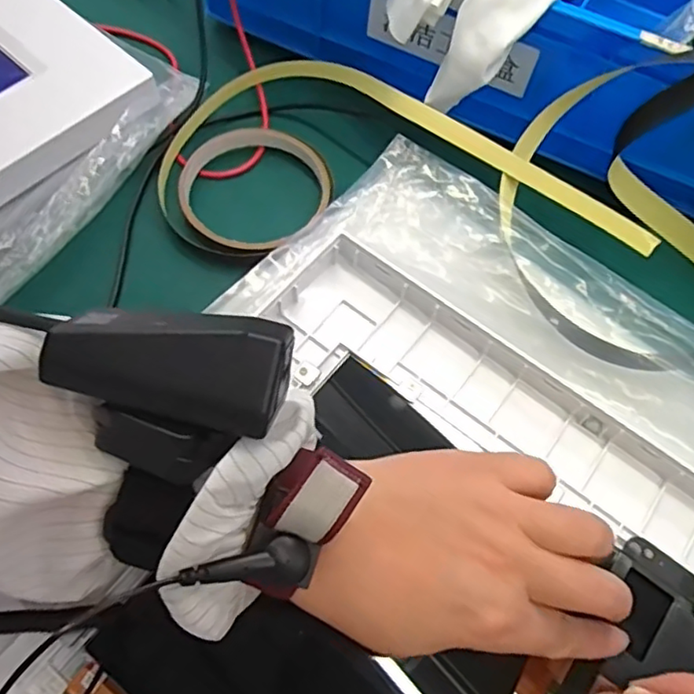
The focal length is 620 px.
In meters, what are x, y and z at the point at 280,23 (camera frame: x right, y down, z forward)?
(-0.041, -0.203, 0.390)

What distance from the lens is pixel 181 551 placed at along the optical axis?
0.599 ft

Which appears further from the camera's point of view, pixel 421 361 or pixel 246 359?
pixel 421 361

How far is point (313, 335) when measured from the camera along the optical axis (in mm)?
299

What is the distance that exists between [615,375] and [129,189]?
276 millimetres

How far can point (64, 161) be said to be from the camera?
343mm

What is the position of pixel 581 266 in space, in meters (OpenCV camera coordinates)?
(0.113, -0.039, 0.299)

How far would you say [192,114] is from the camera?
1.198 feet

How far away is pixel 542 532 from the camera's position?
0.211 m

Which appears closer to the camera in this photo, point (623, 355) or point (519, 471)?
point (519, 471)

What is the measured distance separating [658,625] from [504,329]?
0.456 feet

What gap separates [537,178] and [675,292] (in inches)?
4.07

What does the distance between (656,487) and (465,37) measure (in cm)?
23.0

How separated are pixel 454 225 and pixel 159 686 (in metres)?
0.421

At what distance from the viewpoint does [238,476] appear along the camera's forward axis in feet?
0.597

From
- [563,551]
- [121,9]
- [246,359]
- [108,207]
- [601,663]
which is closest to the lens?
[246,359]

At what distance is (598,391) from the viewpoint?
296 mm

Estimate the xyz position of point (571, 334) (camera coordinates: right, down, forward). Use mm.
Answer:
(109, -6, 301)

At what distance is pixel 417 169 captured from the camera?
1.102ft

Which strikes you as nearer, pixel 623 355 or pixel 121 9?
pixel 623 355

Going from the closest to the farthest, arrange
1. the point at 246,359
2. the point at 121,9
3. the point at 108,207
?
the point at 246,359 < the point at 108,207 < the point at 121,9

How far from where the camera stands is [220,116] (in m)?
0.378

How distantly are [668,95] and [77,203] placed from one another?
30.2cm
